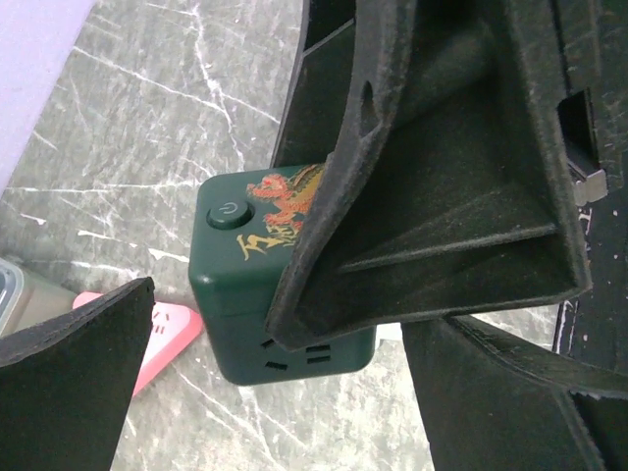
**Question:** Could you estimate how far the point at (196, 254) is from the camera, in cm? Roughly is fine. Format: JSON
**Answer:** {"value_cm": 12}

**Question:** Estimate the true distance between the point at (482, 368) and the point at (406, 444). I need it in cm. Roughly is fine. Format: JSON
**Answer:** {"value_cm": 34}

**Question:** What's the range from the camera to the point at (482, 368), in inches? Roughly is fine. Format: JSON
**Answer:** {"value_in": 3}

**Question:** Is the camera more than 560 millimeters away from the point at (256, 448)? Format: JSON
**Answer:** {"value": false}

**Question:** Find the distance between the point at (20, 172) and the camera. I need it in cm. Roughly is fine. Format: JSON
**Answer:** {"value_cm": 59}

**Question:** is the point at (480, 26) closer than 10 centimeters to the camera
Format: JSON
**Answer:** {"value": true}

